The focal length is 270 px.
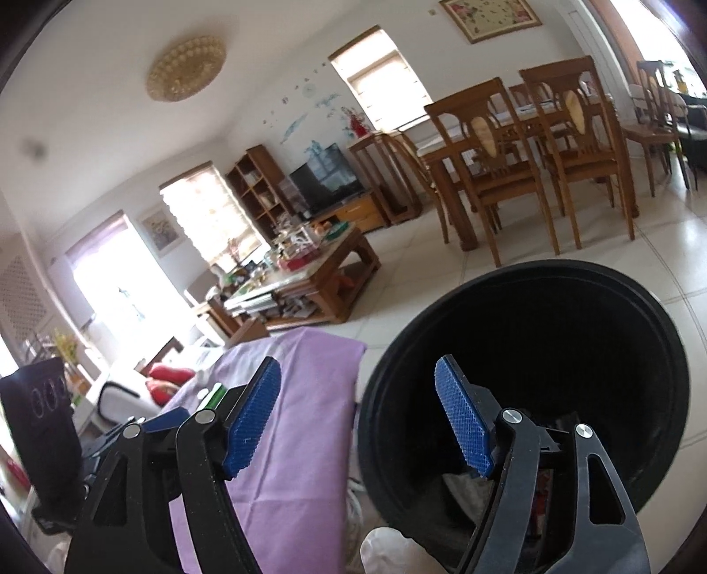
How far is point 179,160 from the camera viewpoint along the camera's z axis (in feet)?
11.115

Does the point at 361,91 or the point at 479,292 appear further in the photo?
the point at 361,91

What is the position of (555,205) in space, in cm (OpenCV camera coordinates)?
(156.9, -70.7, 162.1)

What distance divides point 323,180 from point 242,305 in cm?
209.5

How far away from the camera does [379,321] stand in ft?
5.770

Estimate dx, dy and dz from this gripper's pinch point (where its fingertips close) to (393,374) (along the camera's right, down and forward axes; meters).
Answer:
(0.038, 0.041, 0.132)

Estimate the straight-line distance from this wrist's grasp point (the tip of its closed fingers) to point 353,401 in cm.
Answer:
14.7

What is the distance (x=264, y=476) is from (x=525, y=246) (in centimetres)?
182.1

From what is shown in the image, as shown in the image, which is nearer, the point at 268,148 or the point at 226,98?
the point at 226,98

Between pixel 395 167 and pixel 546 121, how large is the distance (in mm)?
2280

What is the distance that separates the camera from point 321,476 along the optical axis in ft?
0.629

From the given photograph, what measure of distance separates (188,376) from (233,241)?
2.693 m

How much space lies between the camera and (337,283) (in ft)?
6.683

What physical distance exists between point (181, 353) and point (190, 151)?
3351 millimetres

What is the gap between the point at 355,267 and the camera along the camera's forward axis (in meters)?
2.424

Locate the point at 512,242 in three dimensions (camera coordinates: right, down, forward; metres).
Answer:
(1.078, -0.368, 1.620)

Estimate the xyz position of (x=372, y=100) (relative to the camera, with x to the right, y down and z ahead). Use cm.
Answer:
(23.8, -249.7, 284.1)

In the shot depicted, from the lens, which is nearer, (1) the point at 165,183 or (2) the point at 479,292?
(2) the point at 479,292

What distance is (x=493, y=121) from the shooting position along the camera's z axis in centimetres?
102.2

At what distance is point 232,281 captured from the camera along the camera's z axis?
3325 millimetres

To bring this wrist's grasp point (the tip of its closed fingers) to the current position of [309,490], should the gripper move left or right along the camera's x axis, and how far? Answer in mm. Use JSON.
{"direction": "left", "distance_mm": 38}

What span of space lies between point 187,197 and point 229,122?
4.881 feet

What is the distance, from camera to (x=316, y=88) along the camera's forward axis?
9.574 feet

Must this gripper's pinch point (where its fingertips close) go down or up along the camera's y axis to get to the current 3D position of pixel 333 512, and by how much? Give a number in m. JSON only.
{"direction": "down", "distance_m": 0.129}

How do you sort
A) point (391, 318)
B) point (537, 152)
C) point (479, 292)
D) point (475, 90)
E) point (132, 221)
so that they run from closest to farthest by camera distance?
point (479, 292) → point (475, 90) → point (391, 318) → point (537, 152) → point (132, 221)

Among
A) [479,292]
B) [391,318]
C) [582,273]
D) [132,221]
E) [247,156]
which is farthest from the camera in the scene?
[247,156]

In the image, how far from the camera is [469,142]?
1.164 m
